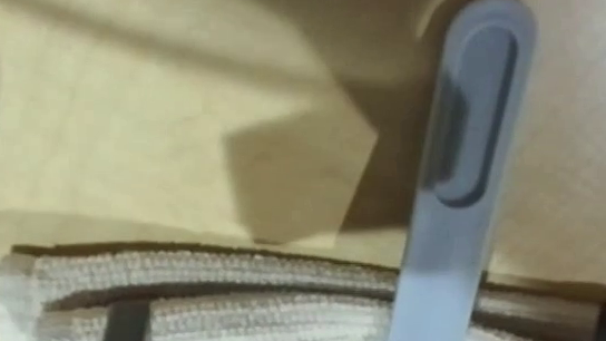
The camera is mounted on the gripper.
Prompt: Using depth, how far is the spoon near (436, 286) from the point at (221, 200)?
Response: 2.3 inches

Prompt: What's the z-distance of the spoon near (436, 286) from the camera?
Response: 8.0 inches

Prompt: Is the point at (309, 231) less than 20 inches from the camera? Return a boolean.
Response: True

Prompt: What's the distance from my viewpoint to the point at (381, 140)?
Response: 7.9 inches

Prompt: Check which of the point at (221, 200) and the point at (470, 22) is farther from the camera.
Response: The point at (221, 200)

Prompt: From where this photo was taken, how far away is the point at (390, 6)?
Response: 7.1 inches

